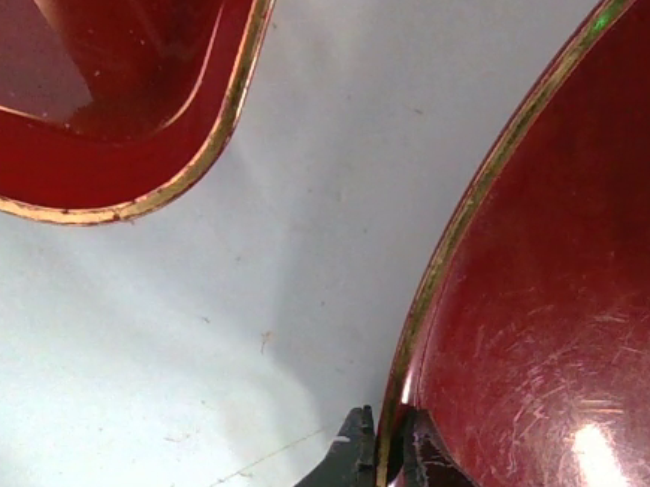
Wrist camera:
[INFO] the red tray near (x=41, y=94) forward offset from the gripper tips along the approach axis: 2.4 cm
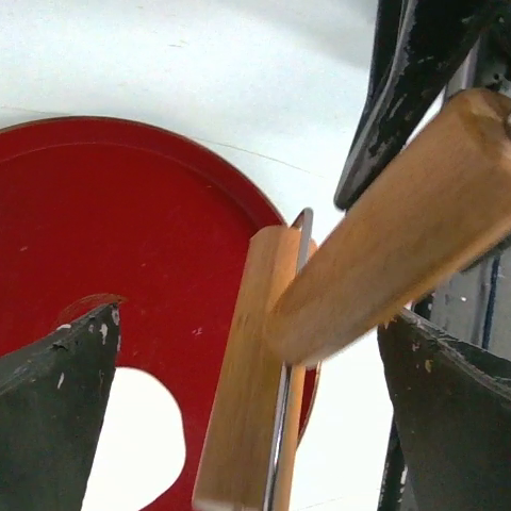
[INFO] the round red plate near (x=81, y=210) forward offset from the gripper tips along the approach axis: 14.6 cm
